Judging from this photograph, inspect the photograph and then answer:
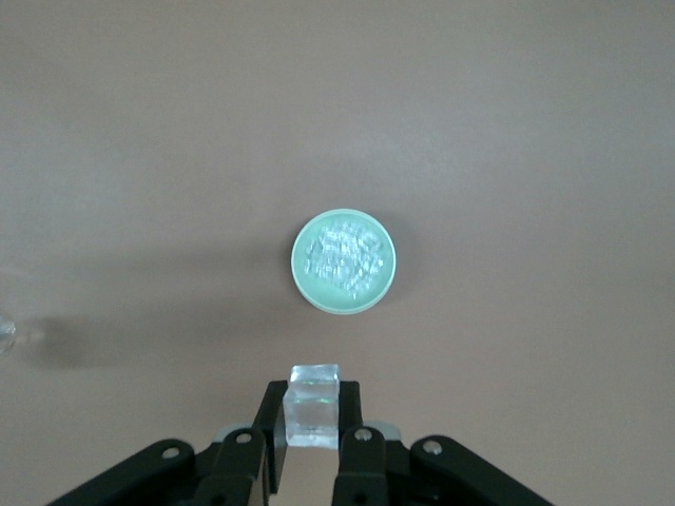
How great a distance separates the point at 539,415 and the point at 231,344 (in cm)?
47.2

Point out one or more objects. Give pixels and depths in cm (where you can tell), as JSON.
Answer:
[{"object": "clear cube", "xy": [314, 405]}, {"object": "bowl", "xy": [345, 259], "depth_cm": 55.6}]

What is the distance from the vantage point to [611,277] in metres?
0.578

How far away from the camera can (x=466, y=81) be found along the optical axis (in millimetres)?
542

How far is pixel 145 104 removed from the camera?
54.9 centimetres

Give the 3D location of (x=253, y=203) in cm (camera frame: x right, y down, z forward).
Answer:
(-12.0, -7.0, 56.7)

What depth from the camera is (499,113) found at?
0.547m

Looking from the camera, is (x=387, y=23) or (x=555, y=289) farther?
(x=555, y=289)

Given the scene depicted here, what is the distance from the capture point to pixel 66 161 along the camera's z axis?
561mm

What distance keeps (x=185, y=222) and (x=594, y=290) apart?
0.590 metres

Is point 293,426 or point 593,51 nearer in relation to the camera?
point 293,426

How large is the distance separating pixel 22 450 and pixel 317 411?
0.724 m

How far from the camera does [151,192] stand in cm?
56.6

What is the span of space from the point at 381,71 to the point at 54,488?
2.606 feet

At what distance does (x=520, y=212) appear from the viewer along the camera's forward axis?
0.566 metres

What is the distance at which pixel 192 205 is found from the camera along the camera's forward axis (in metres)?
0.568

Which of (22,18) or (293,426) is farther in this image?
(22,18)

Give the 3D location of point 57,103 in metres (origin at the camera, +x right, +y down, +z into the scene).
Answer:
(-0.385, -0.206, 0.550)
